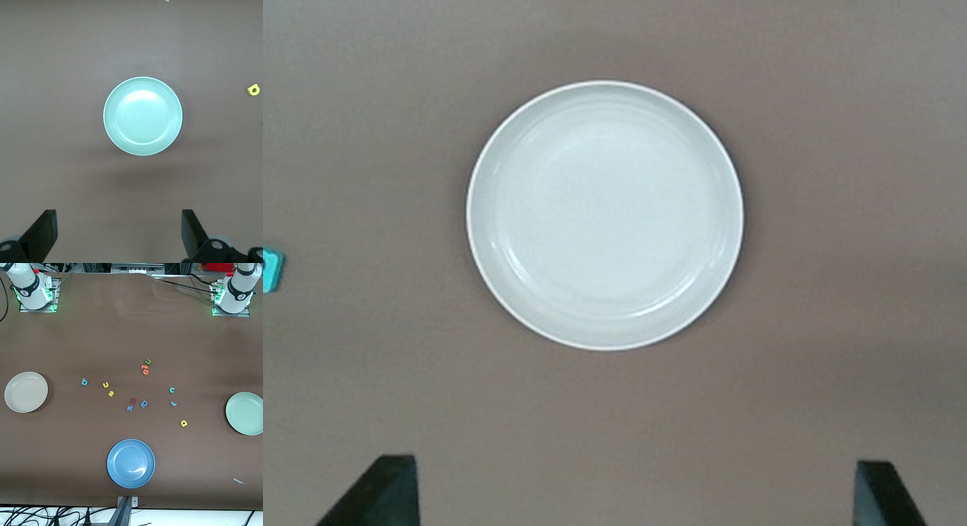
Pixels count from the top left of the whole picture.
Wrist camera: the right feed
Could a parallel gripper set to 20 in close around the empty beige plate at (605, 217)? Yes
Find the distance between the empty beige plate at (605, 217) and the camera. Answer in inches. 21.7
